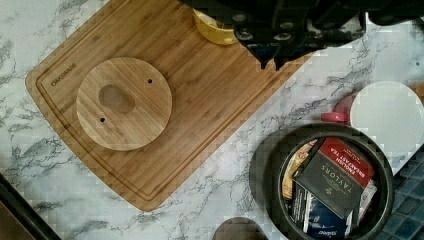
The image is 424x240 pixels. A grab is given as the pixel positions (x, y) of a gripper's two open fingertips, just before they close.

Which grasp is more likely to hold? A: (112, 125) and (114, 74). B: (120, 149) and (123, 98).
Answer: A

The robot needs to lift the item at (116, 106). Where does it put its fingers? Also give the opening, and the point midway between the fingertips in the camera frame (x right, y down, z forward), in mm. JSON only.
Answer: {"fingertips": [[110, 116], [126, 83]], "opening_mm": 51, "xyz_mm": [-137, -24, 431]}

